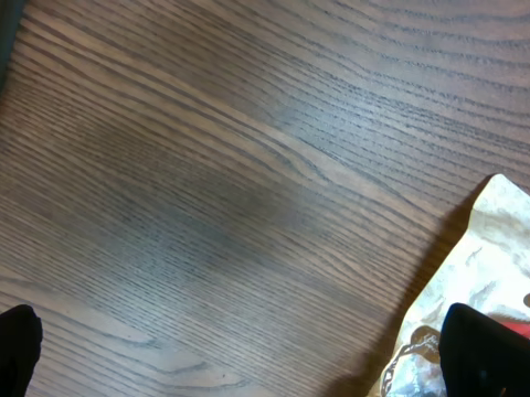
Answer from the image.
Counting only the direction the gripper points, the beige bag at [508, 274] is ahead of the jaw tips by 0.083m.
Measured left/right from the fingertips, the beige bag sits 0.150m right.
